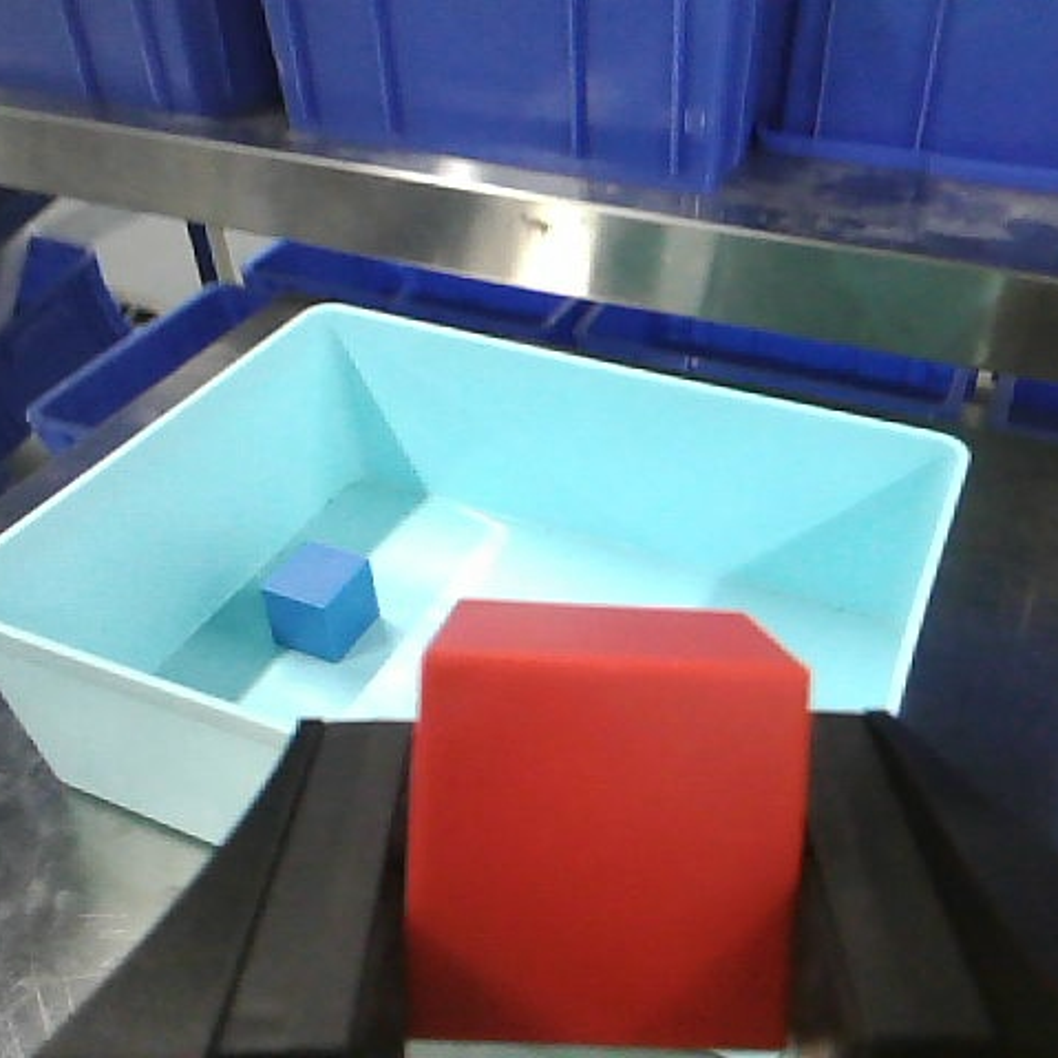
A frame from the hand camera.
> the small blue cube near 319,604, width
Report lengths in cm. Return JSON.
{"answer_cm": 5.6}
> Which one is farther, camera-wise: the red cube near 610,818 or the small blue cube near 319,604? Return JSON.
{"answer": "small blue cube"}
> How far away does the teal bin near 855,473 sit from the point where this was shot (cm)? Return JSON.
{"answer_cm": 46.8}
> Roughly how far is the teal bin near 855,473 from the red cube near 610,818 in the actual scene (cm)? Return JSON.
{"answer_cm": 39.1}
